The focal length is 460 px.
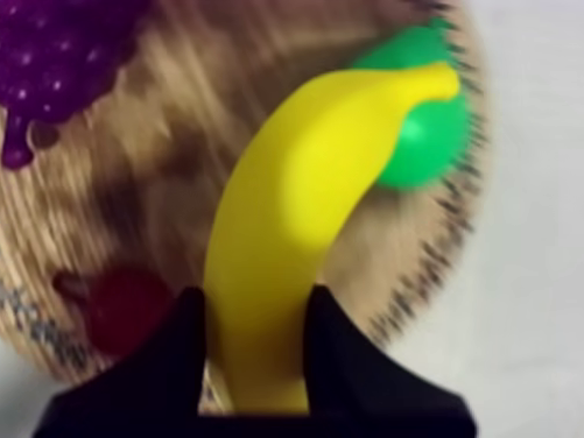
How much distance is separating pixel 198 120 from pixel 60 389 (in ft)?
0.568

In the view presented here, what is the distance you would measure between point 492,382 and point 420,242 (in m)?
0.150

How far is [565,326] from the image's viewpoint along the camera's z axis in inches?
12.13

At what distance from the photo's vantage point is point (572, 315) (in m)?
0.307

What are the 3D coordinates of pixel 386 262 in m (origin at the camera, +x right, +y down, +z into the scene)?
(0.051, 0.024, 0.243)

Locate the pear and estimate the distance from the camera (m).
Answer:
[421, 146], 0.176 m

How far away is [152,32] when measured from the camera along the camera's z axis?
0.191 m

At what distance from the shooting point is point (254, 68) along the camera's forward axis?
20.7cm

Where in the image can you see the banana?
(300, 223)

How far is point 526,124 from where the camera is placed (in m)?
0.249

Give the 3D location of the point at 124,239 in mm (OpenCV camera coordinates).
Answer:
(-83, 10, 213)

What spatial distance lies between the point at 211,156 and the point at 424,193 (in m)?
0.114

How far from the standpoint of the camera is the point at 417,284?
248 millimetres

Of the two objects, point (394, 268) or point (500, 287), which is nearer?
point (394, 268)

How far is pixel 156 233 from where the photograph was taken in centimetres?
21.6

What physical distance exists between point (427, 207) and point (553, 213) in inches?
4.35

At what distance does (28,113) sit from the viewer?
155 mm

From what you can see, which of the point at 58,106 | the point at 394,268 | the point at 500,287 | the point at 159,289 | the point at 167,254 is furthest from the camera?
the point at 500,287

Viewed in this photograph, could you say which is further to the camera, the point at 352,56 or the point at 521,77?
the point at 521,77
